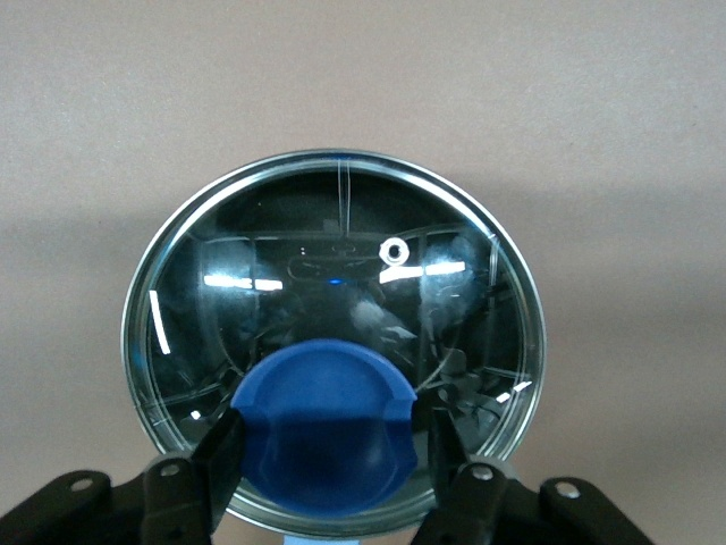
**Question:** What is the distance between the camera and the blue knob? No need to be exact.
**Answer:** 14 cm, roughly.

